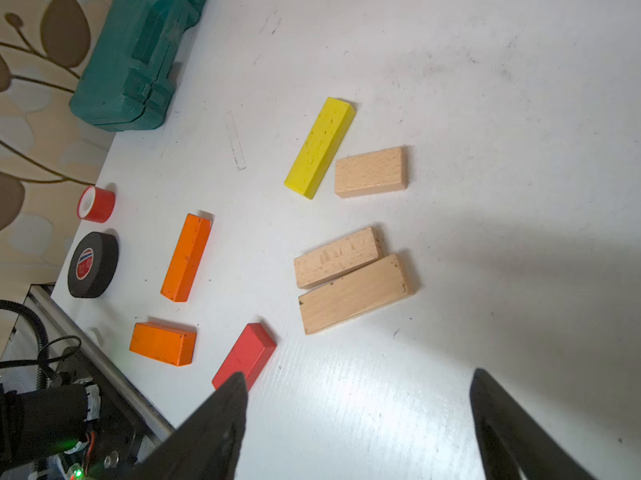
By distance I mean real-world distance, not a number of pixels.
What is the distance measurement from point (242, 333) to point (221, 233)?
11.4 cm

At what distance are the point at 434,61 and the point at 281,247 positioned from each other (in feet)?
0.679

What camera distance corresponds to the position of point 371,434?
0.188 m

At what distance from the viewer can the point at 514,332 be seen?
15.5cm

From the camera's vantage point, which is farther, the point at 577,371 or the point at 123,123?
the point at 123,123

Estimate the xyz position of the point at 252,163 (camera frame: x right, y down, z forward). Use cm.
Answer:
(-7.3, -8.0, 31.3)

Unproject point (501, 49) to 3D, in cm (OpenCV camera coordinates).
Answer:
(14.2, -13.9, 19.4)

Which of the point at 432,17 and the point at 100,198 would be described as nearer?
the point at 432,17

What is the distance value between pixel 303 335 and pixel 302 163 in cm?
14.5

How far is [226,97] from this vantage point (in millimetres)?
368

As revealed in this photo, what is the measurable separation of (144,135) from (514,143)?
513mm

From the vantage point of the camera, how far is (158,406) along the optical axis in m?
0.306

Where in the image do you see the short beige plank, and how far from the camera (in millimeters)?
[371, 171], 215 millimeters

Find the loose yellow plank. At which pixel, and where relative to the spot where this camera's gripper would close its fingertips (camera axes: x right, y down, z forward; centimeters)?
(319, 147), offset (-1.1, -12.9, 15.6)

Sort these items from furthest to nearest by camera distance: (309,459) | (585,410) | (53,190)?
(53,190) → (309,459) → (585,410)

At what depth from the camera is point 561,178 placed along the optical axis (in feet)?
0.515

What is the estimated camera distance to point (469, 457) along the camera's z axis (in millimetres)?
155

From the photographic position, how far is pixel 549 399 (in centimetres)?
14.0

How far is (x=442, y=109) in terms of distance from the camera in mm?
208
